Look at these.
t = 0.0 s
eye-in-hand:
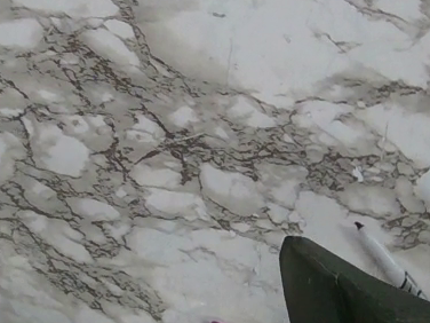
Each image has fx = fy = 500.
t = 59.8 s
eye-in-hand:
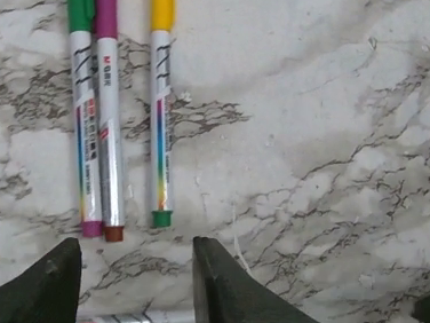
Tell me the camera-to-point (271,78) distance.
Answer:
around 28.8 cm
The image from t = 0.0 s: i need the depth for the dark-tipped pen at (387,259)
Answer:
around 29.6 cm
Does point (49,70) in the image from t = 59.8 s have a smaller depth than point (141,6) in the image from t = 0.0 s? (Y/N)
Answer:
Y
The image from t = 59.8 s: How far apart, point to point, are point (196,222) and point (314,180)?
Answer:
around 7.6 cm
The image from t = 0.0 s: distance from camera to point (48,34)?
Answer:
around 26.2 cm
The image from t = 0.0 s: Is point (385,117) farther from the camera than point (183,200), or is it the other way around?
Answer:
point (385,117)
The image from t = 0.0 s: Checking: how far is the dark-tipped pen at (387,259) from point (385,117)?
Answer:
around 9.1 cm
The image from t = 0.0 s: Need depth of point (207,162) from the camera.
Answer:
around 27.4 cm
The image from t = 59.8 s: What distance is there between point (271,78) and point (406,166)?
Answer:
around 10.2 cm
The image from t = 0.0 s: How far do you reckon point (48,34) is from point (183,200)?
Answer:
around 11.5 cm
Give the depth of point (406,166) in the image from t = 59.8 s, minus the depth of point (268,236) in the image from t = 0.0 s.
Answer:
4.3 cm
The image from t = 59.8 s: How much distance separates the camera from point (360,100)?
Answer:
around 31.1 cm
